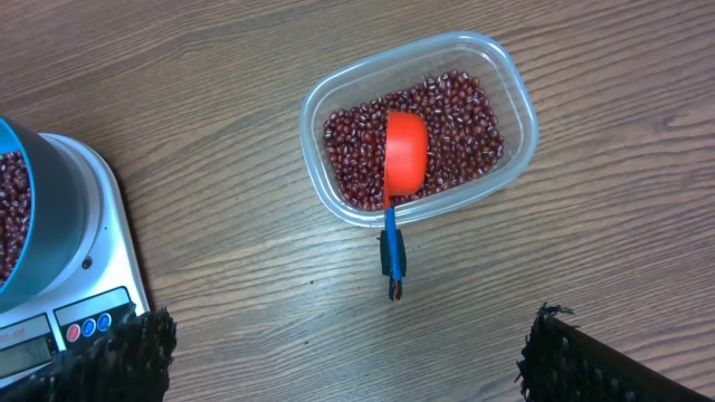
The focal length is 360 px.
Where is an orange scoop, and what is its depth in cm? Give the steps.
Pixel: (406, 143)
Endpoints: (404, 194), (408, 113)
Apparent span = √((408 − 404)² + (194 − 113)²) = 81 px
True span ≈ 5.8 cm
Distance from the camera = focal length × true span / apparent span = 360 × 5.8 / 81 = 25.8 cm
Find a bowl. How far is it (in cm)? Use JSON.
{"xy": [385, 73], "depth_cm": 27.1}
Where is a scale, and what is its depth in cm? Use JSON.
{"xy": [58, 323], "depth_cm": 30.6}
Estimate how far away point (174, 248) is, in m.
0.328
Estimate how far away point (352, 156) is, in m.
0.292
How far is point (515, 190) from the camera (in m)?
0.313
